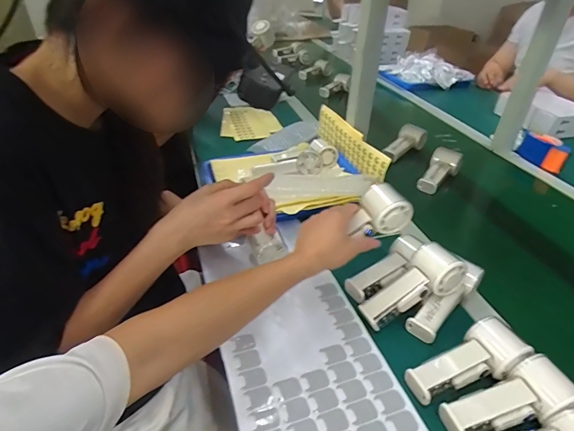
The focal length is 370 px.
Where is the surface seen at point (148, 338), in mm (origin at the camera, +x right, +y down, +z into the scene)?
(-125, 111, 334)

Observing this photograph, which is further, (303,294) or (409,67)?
(409,67)

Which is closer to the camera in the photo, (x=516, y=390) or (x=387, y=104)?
(x=516, y=390)

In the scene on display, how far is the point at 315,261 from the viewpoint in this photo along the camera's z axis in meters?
0.473

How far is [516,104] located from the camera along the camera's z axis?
92.2 cm

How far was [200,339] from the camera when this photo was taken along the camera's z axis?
365 millimetres

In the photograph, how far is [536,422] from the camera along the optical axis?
0.407m

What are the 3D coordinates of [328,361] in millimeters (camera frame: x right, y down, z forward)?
(54, 192, 486)

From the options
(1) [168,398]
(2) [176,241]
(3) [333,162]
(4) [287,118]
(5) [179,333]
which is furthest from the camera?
(4) [287,118]

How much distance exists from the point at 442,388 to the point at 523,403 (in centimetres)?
8.3

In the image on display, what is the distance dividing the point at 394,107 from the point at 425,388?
1.238m

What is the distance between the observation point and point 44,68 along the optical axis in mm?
384

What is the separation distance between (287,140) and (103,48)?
627 millimetres

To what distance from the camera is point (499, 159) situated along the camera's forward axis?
40.55 inches

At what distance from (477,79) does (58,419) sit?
1.639m

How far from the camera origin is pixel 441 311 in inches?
20.38

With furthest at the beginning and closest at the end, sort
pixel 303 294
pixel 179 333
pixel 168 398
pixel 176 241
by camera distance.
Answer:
pixel 168 398 → pixel 303 294 → pixel 176 241 → pixel 179 333

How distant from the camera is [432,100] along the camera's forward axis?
1447 mm

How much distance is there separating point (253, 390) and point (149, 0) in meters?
0.439

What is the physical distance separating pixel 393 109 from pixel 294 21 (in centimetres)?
105.2

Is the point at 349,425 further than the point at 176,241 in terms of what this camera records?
No

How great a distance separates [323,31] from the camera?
7.803ft

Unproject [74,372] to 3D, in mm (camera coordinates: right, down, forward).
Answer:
(-156, 115, 271)
